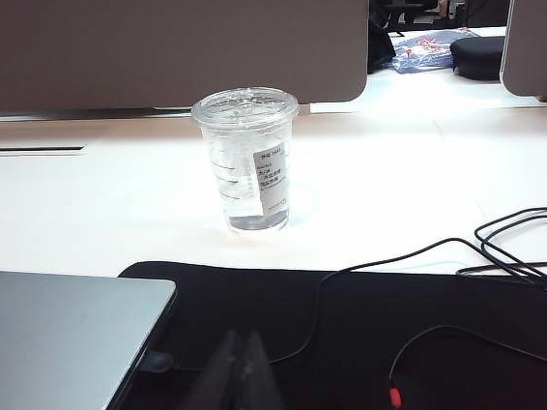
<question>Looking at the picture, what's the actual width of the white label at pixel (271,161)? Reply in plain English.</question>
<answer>Around 1.1 inches, I'd say.</answer>
